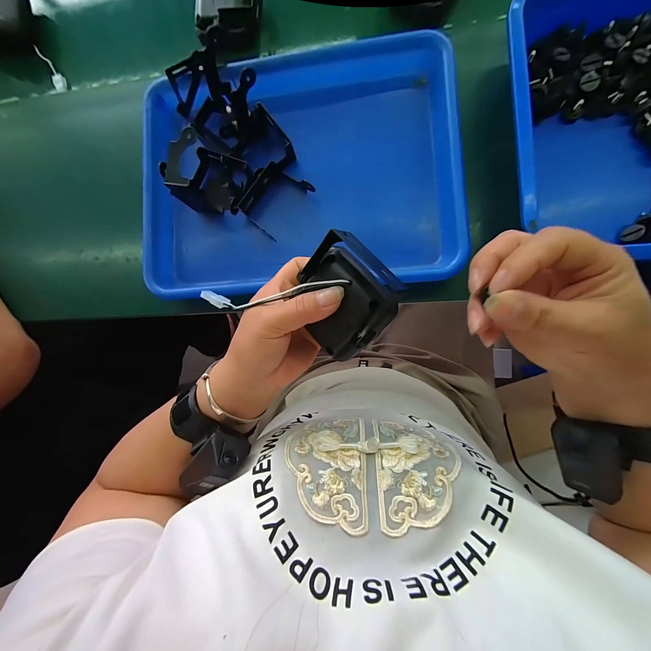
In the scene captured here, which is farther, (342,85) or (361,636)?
(342,85)

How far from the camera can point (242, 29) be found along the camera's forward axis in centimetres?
32.5

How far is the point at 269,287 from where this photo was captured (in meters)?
0.23

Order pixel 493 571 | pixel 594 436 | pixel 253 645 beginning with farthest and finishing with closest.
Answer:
pixel 594 436 > pixel 493 571 > pixel 253 645

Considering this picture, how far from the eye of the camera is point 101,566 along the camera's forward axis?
0.541 ft

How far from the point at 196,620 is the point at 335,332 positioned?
16.8 centimetres

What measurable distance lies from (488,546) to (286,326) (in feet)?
0.61

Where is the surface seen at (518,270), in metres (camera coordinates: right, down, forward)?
(0.104, -0.030, 0.149)

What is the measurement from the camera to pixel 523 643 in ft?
0.44

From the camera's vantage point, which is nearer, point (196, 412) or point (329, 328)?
point (329, 328)

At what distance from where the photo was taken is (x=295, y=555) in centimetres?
16.7

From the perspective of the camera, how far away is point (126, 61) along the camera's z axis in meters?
0.37

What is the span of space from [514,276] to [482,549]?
165 millimetres

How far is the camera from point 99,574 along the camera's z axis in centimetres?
15.9

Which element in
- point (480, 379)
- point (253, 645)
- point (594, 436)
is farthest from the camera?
point (480, 379)

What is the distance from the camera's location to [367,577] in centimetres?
16.1

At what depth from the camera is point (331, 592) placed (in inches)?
6.16

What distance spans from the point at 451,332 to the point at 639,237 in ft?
0.79

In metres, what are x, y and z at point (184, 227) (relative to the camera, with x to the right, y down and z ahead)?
(-0.163, -0.114, 0.322)

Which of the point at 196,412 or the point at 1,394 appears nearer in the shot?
the point at 196,412

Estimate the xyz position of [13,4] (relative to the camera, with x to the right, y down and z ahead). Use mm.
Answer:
(-390, -401, 347)

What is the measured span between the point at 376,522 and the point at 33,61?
26.97 inches

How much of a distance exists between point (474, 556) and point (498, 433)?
295 mm
